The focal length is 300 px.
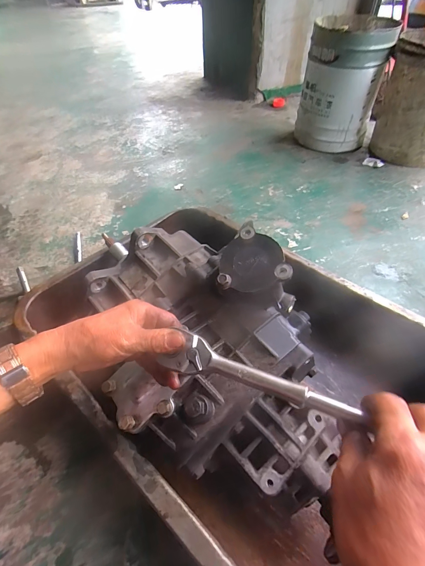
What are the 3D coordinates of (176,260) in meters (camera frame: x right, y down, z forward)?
(-0.053, -0.033, 0.445)

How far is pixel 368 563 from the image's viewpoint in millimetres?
153

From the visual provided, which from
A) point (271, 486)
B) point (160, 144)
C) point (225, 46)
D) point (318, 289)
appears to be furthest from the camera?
point (225, 46)

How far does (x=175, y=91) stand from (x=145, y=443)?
1.657 metres

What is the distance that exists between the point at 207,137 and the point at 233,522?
1165 millimetres

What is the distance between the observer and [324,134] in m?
1.014

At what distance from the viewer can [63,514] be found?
1.335 feet

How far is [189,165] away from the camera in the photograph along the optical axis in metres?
1.035

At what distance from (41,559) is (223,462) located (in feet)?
0.823

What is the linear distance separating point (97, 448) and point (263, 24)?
4.802 ft

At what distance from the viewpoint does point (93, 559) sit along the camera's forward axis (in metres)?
0.379

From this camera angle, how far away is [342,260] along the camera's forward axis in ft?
2.314

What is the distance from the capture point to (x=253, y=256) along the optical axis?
35.3 centimetres

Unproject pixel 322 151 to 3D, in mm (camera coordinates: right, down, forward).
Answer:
(382, -458, 1057)

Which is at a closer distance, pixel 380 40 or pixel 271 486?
pixel 271 486

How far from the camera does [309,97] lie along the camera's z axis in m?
0.986

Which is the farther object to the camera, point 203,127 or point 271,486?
point 203,127

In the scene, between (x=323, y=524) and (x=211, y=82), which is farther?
(x=211, y=82)

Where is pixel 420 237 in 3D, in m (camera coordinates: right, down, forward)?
(0.516, -0.113, 0.754)

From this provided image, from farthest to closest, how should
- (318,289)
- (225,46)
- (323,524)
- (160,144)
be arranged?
(225,46)
(160,144)
(318,289)
(323,524)

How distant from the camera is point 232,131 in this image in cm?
118.8

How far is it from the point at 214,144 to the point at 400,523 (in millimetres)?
1164

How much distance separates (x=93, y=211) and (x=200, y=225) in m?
0.369
